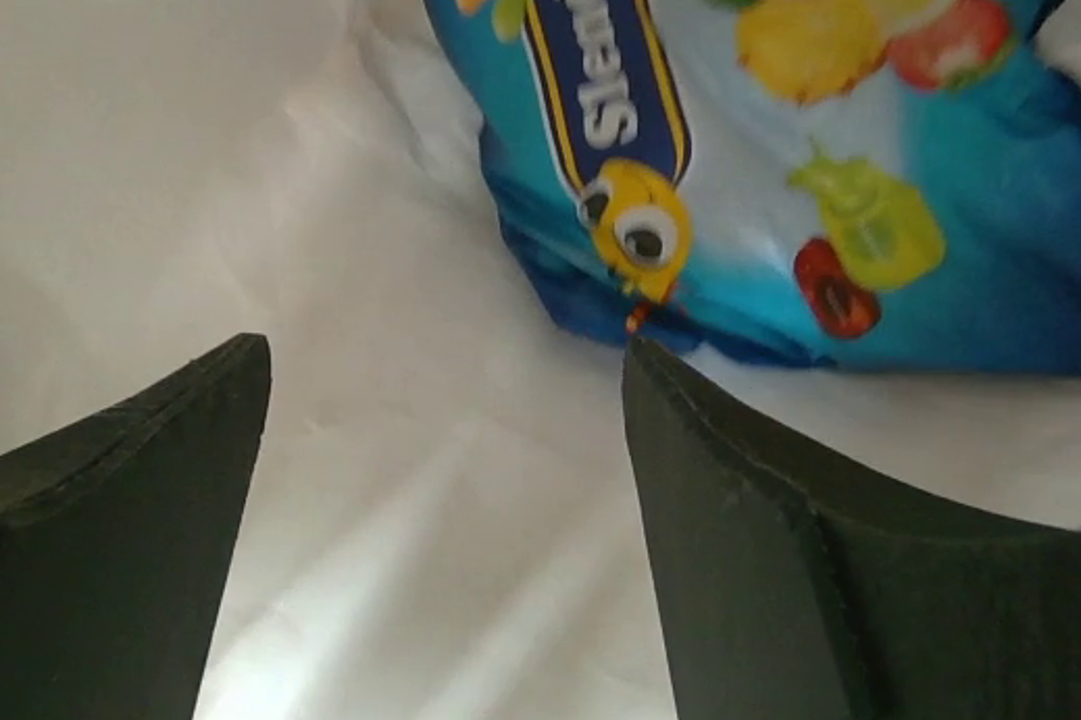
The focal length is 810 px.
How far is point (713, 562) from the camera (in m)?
0.097
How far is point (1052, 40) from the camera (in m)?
0.228
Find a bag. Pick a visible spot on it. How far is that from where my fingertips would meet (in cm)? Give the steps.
Where the fingertips would meet: at (441, 358), depth ≈ 14.9 cm
Bag: at (813, 225), depth ≈ 22.8 cm
Ahead = object depth − fingertip depth = 22.8 − 14.9 = 7.9 cm
Right of the fingertips ≈ 10.1 cm
Down from the fingertips ≈ -2.7 cm
Straight-line distance = √(ahead² + right² + down²) = √(7.9² + 10.1² + (-2.7)²) = 13.1 cm
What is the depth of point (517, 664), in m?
0.219
